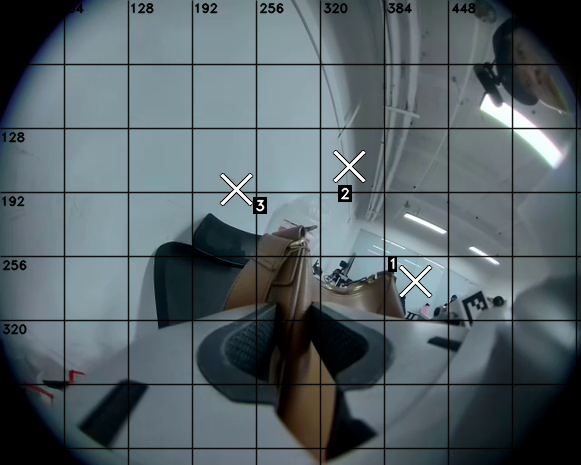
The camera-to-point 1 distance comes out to three hundred twenty-nine centimetres.
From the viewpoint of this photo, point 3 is fifty-four centimetres away.
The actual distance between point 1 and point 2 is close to four hundred twenty-five centimetres.
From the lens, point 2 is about one hundred sixty-seven centimetres away.
